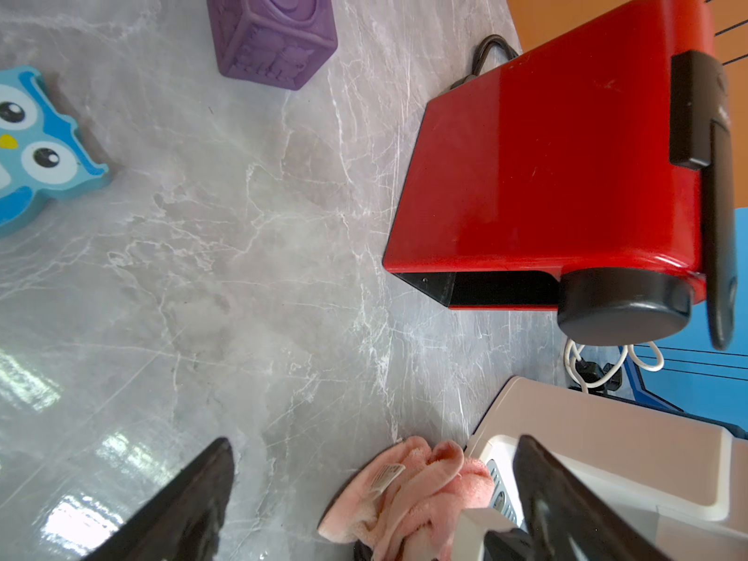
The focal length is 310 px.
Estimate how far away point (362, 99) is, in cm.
26.9
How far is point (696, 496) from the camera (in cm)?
24.6
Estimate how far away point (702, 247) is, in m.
0.147
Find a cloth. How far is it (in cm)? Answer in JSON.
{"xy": [404, 496], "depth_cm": 24.0}
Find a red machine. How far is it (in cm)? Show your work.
Location: (544, 170)
Opposite edges: (558, 325), (567, 32)
Span in pixels = √((567 − 558)² + (325 − 32)²) = 293 px
True span ≈ 19.3 cm
Distance = focal length × true span ÷ span in pixels = 310 × 19.3 ÷ 293 = 20.4 cm
